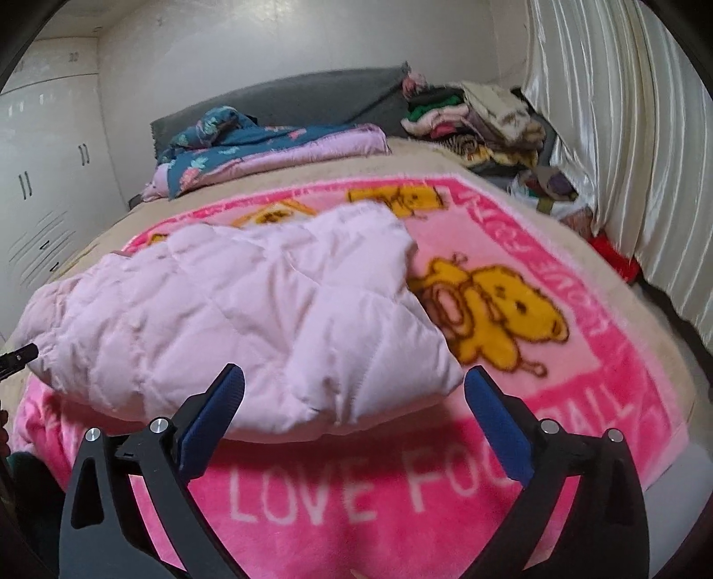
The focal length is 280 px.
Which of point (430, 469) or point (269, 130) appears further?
point (269, 130)

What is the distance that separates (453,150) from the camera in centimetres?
138.9

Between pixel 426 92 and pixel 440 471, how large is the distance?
2042 mm

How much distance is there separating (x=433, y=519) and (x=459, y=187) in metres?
0.692

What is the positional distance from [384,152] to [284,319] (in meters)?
1.261

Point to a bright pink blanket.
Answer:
[579, 401]

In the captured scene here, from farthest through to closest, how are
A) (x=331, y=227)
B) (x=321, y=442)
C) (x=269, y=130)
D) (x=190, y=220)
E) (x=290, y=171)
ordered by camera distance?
(x=269, y=130) → (x=290, y=171) → (x=190, y=220) → (x=331, y=227) → (x=321, y=442)

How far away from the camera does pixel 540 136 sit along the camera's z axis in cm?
123.0

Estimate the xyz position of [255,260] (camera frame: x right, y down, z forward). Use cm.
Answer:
(-8.9, -2.8, 23.2)

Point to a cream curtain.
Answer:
(624, 156)

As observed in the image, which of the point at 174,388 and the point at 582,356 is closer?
the point at 174,388

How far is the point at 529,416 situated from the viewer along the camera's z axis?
7.0cm

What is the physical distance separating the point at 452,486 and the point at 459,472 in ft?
0.040

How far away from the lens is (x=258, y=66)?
60.76 inches

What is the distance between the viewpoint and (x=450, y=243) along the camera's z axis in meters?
0.404

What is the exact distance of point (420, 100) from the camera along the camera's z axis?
4.690 feet

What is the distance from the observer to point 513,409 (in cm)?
7.6

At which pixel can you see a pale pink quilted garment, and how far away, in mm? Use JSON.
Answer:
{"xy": [232, 312], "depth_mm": 189}

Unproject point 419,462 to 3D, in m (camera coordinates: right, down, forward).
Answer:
(0.049, 0.130, 0.174)

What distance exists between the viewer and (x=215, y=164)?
3.807ft
